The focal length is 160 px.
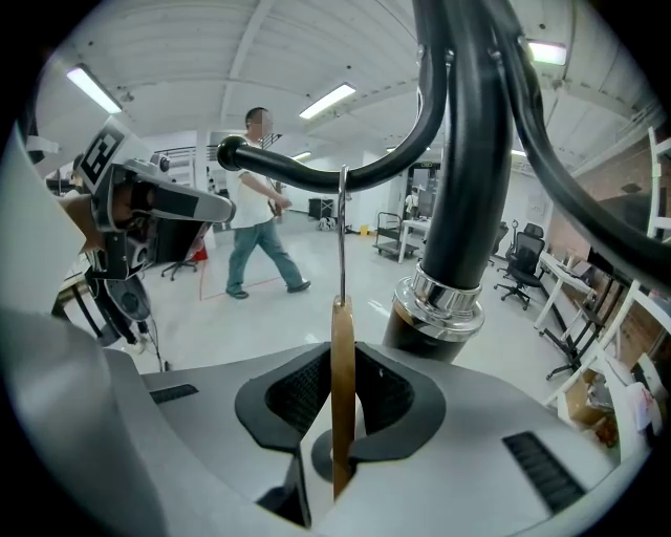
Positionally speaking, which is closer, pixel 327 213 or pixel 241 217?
pixel 241 217

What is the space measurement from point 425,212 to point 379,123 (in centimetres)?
234.6

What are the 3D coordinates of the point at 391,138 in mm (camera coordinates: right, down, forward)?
(1346, -3543, 3582)

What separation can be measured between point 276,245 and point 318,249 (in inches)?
63.40

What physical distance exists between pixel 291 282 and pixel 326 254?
4.243 ft

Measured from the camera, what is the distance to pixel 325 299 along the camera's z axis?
1.689 metres

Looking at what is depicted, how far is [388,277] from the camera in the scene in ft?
7.318

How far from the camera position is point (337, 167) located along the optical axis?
4256 millimetres

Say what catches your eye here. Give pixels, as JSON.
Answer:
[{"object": "ball knob", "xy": [224, 155]}, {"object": "coat rack", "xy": [467, 178]}, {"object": "chrome collar", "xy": [441, 304]}]

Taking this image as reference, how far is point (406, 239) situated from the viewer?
2.475m

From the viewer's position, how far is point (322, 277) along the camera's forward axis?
2119 millimetres

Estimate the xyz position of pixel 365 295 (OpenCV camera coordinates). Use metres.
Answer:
(0.259, 0.340, 1.805)

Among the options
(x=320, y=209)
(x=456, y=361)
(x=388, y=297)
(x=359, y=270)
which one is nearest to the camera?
(x=456, y=361)

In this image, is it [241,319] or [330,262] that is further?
[330,262]

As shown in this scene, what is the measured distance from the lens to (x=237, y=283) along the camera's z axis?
5.071 feet

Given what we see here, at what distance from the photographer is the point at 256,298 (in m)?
1.595

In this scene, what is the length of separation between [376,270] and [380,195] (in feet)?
9.973

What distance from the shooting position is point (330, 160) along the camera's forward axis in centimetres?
432.5
